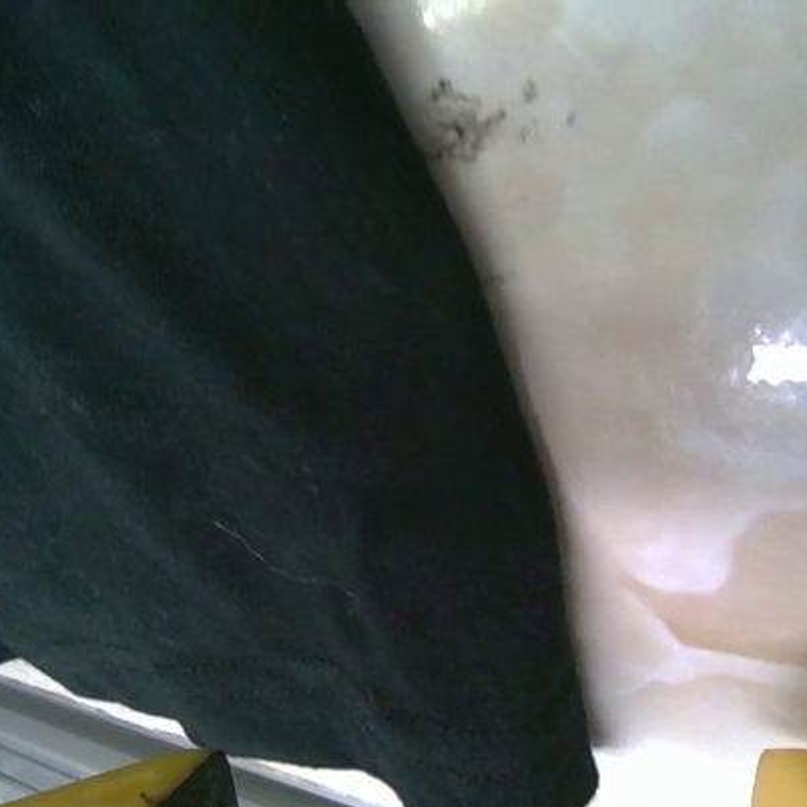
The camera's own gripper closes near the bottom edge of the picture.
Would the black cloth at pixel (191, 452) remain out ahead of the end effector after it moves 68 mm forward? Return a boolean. false
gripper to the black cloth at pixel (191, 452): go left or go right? left
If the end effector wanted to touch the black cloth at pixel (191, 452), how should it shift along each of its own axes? left: 41 mm; up: 31 mm; forward: 30 mm
